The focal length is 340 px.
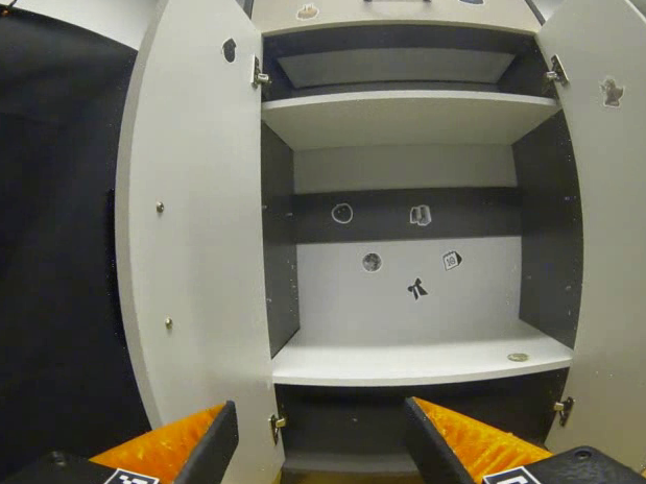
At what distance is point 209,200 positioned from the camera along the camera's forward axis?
0.994 ft

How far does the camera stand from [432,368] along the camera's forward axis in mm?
427

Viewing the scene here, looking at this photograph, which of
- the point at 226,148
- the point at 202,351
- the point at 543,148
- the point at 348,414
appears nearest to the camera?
the point at 202,351

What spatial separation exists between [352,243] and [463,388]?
43.8 cm

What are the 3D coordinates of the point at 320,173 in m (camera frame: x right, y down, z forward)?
(-0.004, -0.163, 0.686)

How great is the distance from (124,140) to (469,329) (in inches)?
25.96

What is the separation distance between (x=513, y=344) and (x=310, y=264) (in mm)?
436

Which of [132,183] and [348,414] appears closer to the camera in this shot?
[132,183]

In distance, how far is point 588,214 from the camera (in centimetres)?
35.5

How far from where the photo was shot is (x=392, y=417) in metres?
0.57

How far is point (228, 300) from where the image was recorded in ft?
1.08

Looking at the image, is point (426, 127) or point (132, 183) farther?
point (426, 127)

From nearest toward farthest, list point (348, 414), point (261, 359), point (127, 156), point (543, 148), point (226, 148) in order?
point (127, 156)
point (226, 148)
point (261, 359)
point (543, 148)
point (348, 414)

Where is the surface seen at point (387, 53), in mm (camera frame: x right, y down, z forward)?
(117, -392, 512)

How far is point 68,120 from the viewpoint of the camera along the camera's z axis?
0.65m

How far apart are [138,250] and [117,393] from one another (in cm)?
91.3

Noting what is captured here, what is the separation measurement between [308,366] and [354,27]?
603 mm

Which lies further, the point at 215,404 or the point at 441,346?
the point at 441,346

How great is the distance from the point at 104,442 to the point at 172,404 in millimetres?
902

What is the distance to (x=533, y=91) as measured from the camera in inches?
17.42

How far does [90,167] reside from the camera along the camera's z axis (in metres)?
0.74

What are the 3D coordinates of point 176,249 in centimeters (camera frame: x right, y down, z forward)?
(-11.6, 0.6, 24.7)

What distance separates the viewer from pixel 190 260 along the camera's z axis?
10.50 inches
